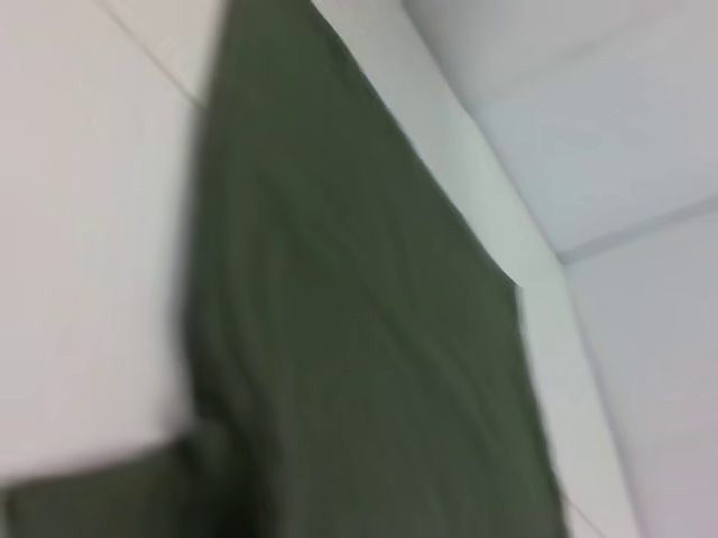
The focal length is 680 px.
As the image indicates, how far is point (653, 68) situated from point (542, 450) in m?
0.619

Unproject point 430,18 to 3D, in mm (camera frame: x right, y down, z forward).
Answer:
(107, -347, 934)

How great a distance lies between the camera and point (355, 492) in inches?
14.22

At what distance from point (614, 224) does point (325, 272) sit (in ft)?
3.047

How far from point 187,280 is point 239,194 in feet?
0.253

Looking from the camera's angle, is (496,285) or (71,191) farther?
(496,285)

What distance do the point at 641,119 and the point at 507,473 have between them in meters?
0.703

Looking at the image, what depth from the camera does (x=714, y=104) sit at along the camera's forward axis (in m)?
1.039

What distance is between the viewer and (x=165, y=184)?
1.052 ft

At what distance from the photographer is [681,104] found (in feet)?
3.412

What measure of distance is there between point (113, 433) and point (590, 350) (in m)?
1.048

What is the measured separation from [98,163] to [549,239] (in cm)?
106.0

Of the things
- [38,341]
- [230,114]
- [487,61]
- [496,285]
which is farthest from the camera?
[487,61]

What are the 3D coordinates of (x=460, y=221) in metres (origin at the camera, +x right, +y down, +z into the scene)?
(0.119, -0.057, 0.742)

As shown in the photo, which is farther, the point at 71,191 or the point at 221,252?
the point at 221,252

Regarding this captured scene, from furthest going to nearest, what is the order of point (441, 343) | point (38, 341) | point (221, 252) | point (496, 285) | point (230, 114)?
point (496, 285), point (441, 343), point (230, 114), point (221, 252), point (38, 341)

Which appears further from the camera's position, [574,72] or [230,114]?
[574,72]

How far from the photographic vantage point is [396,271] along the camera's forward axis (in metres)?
0.533

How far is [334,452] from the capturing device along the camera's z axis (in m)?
0.360

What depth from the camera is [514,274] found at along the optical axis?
897 mm

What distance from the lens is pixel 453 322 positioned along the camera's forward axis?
1.983 feet

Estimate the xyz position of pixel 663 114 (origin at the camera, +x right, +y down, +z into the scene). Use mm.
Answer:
(476, -243, 1053)

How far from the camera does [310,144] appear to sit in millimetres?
476
